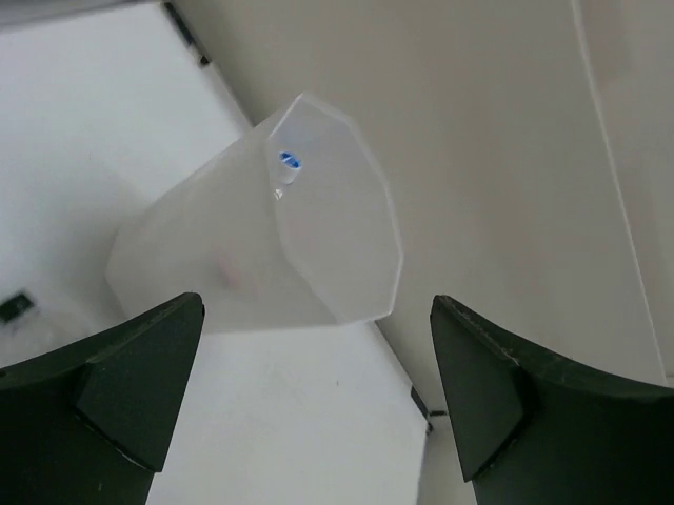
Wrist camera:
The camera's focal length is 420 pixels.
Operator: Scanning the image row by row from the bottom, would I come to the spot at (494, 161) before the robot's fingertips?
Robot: No
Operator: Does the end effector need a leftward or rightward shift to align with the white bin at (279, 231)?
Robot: Left
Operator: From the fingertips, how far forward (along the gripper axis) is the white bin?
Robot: 11.9 cm
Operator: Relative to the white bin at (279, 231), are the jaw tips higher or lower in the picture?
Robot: Lower
